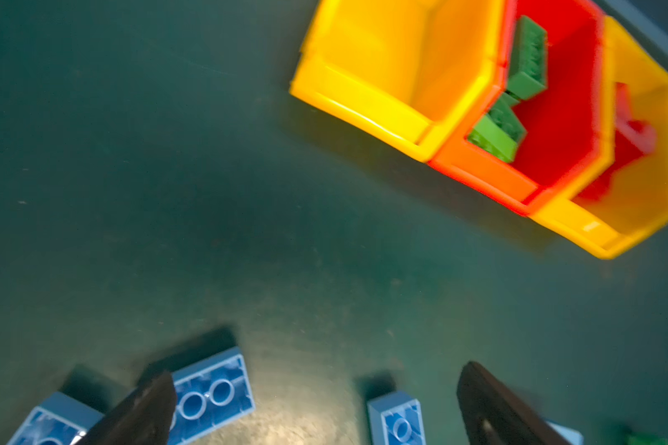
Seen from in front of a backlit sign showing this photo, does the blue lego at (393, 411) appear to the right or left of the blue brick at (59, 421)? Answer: Right.
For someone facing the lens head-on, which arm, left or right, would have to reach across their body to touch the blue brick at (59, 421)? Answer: Left.
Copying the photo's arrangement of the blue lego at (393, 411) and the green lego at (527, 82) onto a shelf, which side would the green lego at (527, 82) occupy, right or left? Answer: Right.
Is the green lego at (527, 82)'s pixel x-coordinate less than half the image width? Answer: No.
